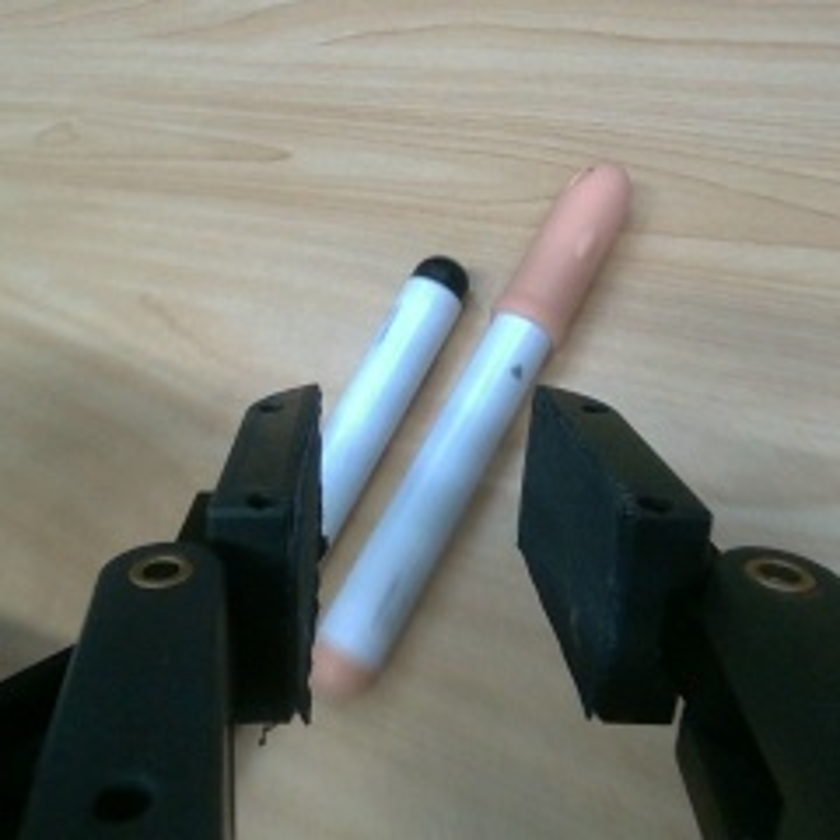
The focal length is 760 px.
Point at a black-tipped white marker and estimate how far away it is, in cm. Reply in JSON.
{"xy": [397, 376], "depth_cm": 17.5}
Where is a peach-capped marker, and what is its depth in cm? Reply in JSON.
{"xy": [502, 376], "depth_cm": 16.3}
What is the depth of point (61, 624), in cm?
19.2
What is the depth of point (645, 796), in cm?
13.6
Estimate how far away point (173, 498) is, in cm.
19.6
